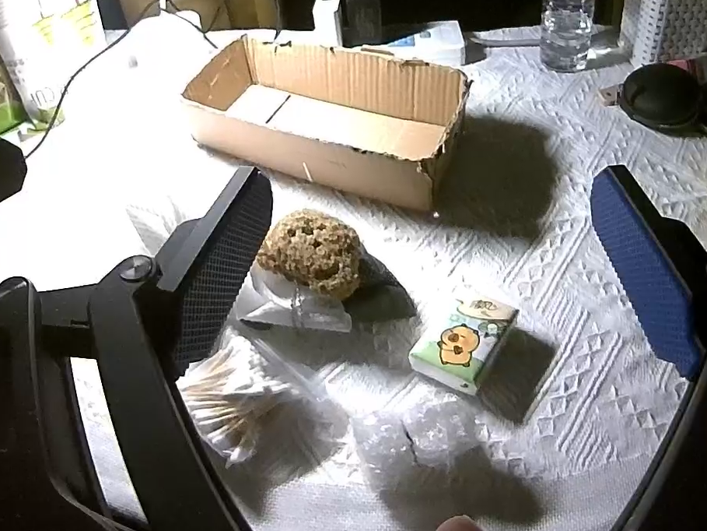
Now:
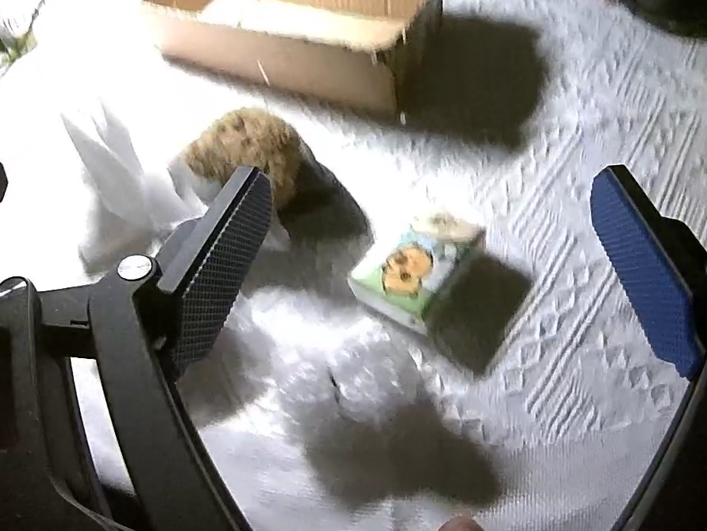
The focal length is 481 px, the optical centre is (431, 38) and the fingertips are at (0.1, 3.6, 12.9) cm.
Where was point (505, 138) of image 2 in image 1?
[526, 232]
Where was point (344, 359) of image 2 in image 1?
[418, 418]
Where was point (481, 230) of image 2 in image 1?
[515, 311]
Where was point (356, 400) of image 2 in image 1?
[430, 450]
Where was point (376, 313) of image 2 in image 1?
[431, 380]
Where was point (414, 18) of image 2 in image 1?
[449, 129]
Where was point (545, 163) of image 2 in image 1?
[560, 252]
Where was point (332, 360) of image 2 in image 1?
[407, 420]
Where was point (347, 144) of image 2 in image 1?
[389, 237]
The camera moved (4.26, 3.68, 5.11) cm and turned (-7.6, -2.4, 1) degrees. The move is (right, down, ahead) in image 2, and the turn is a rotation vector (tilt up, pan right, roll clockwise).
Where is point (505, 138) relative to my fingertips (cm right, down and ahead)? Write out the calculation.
Match in image 1: (526, 232)
Lens distortion: too large to triangulate
Estimated depth ~ 32.0 cm
Right of the camera ~ 5.1 cm
Down from the camera ~ 6.8 cm
From the fingertips = (right, down, depth) - fingertips = (5.1, 6.8, 32.0) - (0.1, 3.6, 12.9) = (5.0, 3.2, 19.1) cm
Would the fingertips close on that exact spot? no
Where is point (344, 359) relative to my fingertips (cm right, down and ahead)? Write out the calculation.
Match in image 1: (418, 418)
Lens distortion: too large to triangulate
Estimated depth ~ 17.1 cm
Right of the camera ~ -3.7 cm
Down from the camera ~ 13.8 cm
From the fingertips = (right, down, depth) - fingertips = (-3.7, 13.8, 17.1) - (0.1, 3.6, 12.9) = (-3.8, 10.2, 4.2) cm
Would the fingertips close on that exact spot? no
